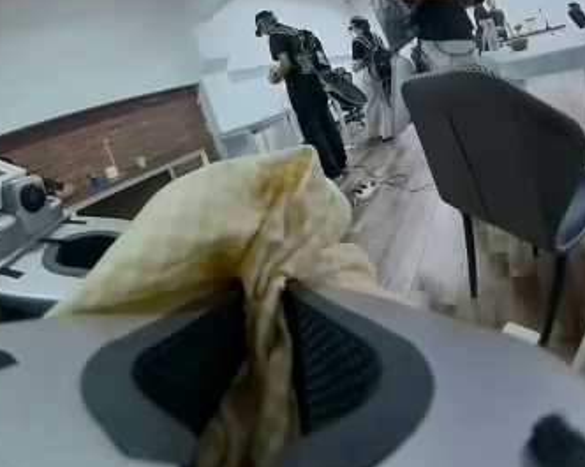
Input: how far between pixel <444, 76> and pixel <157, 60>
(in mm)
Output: About 3190 millimetres
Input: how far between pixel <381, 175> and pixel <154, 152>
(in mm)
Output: About 2466 millimetres
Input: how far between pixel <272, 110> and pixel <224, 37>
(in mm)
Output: About 1353 millimetres
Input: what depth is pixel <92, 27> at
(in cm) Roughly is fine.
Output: About 176 centimetres
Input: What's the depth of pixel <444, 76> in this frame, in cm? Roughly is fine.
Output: About 44 centimetres
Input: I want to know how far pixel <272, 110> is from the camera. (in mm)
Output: About 3887 millimetres
